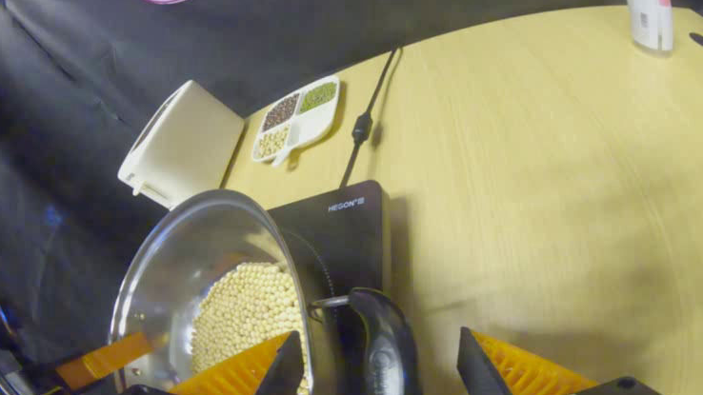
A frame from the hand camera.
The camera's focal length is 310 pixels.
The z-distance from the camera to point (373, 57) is 47.3 cm.
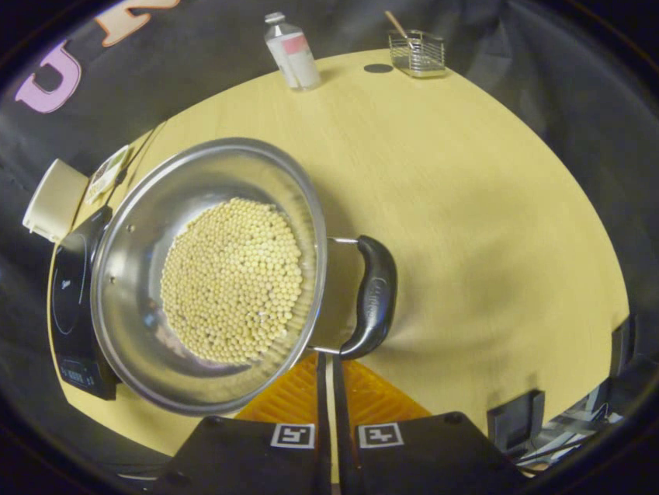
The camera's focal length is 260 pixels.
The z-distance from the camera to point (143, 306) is 22.4 cm.
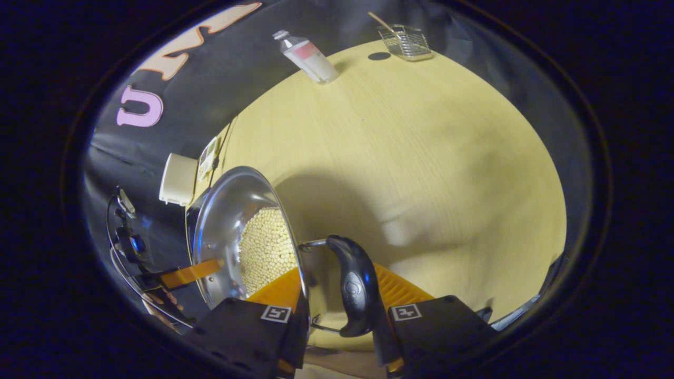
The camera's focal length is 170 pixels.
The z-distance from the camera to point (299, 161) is 28.6 cm.
